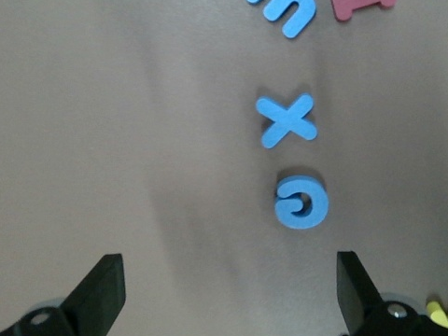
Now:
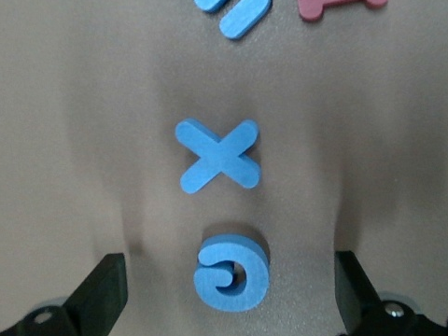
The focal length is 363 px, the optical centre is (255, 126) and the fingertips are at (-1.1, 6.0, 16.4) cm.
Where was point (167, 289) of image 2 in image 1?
[255, 219]
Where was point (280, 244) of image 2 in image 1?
[333, 178]
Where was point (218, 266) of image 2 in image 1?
[292, 197]
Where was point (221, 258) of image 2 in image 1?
[294, 191]
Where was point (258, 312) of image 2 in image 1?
[320, 228]
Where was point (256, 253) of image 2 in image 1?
[318, 185]
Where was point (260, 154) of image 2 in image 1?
[316, 116]
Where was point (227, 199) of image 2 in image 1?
[294, 150]
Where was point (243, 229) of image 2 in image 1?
[307, 169]
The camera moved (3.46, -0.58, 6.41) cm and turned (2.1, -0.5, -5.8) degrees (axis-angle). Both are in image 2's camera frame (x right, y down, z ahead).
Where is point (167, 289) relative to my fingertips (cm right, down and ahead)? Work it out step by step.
Same point in image 1: (255, 219)
Lens distortion: small
With the camera's turn undone = (255, 219) rotated by (-2.1, 0.5, 5.8) degrees = (248, 233)
Parallax in x = 248 - 167 = 81 px
Pixels from centre = 248 - 255 = -7 px
Depth = (focal length * move right - pixels from centre * move ahead) / parallax = (363 * 3.46 - (-7) * 6.41) / 81 = (1255.98 - (-44.87)) / 81 = 1300.85 / 81 = 16.1 cm
Right of the camera = (x - centre x) * depth / focal length = (167 - 255) * 16.1 / 363 = -3.9 cm
Down from the camera = (y - centre y) * depth / focal length = (289 - 126) * 16.1 / 363 = 7.2 cm
From the fingertips = (right, down, depth) - fingertips = (-3.9, 7.2, 16.1) - (-1.1, 6.0, 16.4) = (-2.8, 1.2, -0.3) cm
Is that point where the fingertips would close? maybe
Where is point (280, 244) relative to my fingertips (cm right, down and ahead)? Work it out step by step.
Same point in image 1: (333, 178)
Lens distortion: small
With the camera's turn undone = (333, 178) rotated by (-2.1, 0.5, 5.8) degrees = (330, 200)
Parallax in x = 330 - 280 = 50 px
Pixels from centre = 330 - 255 = 75 px
Depth = (focal length * move right - pixels from centre * move ahead) / parallax = (363 * 3.46 - 75 * 6.41) / 50 = (1255.98 - 480.75) / 50 = 775.23 / 50 = 15.5 cm
Right of the camera = (x - centre x) * depth / focal length = (280 - 255) * 15.5 / 363 = 1.1 cm
Down from the camera = (y - centre y) * depth / focal length = (244 - 126) * 15.5 / 363 = 5.0 cm
From the fingertips = (right, down, depth) - fingertips = (1.1, 5.0, 15.5) - (-1.1, 6.0, 16.4) = (2.2, -1.0, -0.9) cm
Is that point where the fingertips would close? maybe
